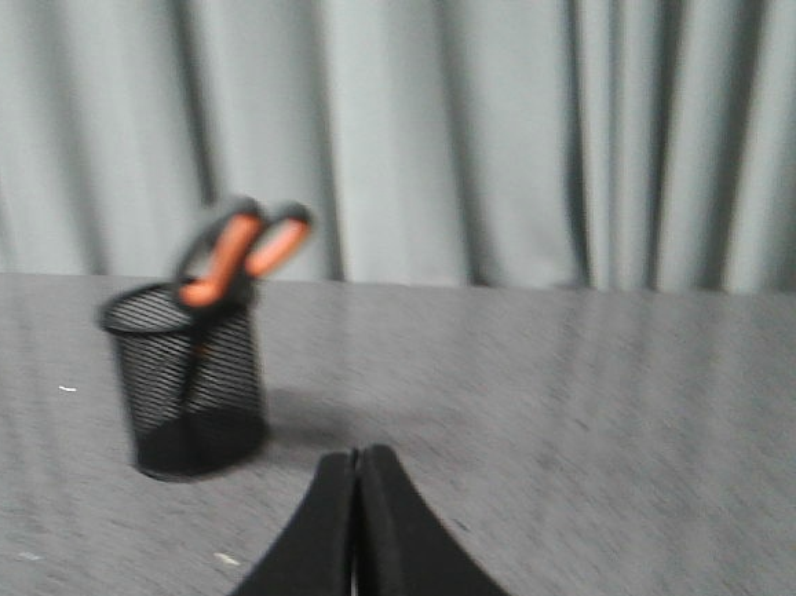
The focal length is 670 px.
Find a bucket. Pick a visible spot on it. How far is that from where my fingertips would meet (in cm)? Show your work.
Where the fingertips would meet: at (364, 499), depth ≈ 11.7 cm
Bucket: at (189, 386), depth ≈ 36.4 cm
Ahead = object depth - fingertip depth = 36.4 - 11.7 = 24.7 cm
Right of the fingertips ≈ -9.3 cm
Down from the fingertips ≈ 0.6 cm
Total distance = √(ahead² + right² + down²) = √(24.7² + (-9.3)² + 0.6²) = 26.4 cm
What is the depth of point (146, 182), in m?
0.71
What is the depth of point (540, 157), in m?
0.62
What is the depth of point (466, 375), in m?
0.48
